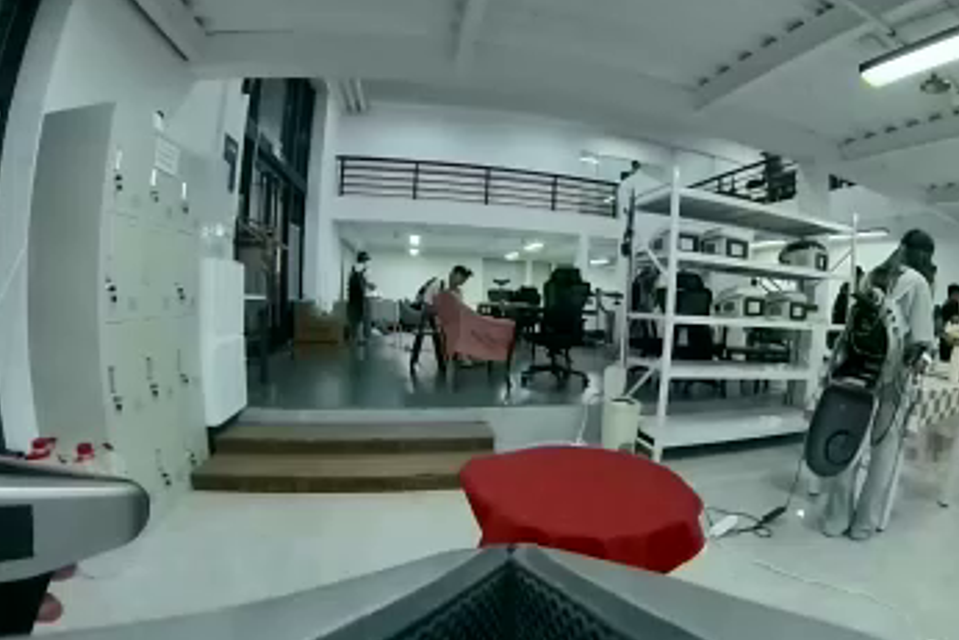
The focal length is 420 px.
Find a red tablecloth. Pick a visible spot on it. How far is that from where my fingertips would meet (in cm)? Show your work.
Where the fingertips would meet: at (493, 549), depth: about 10.7 cm
Red tablecloth: at (583, 505), depth: about 78.5 cm
Ahead = object depth - fingertip depth = 78.5 - 10.7 = 67.8 cm
Right of the fingertips: about 13.2 cm
Down from the fingertips: about 24.6 cm
Straight-line distance = sqrt(ahead^2 + right^2 + down^2) = sqrt(67.8^2 + 13.2^2 + 24.6^2) = 73.3 cm
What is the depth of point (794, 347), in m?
3.57
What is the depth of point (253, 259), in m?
3.33
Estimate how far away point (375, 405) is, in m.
2.79
